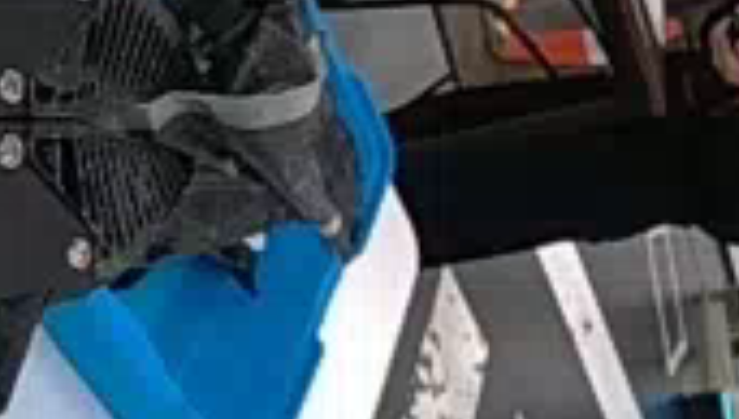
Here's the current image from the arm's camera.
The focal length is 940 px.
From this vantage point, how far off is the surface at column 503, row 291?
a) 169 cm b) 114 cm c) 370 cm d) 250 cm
c)
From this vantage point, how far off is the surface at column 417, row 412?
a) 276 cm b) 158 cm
a)
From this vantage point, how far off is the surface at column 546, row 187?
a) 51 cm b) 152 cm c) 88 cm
b)
